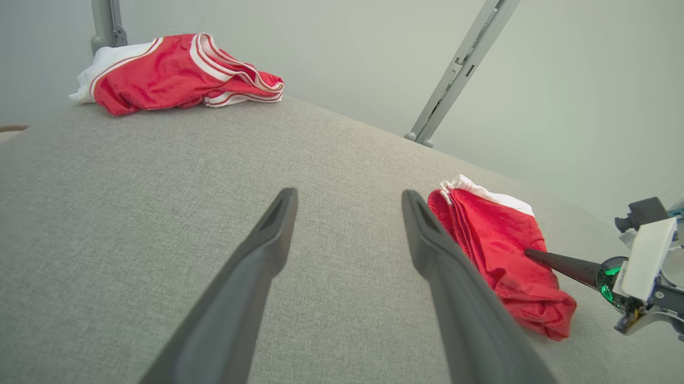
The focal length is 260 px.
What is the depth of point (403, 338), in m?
0.24
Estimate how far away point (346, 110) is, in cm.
87.0
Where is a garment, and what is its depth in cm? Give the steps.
Location: (172, 72)
Opposite edges: (78, 80), (253, 66)
Span in pixels = √((253 − 78)² + (80 − 66)²) = 176 px
Real span ≈ 23.3 cm
Distance from the camera = focal length × real span / span in pixels = 260 × 23.3 / 176 = 34.4 cm
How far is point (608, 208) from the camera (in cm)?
97.0
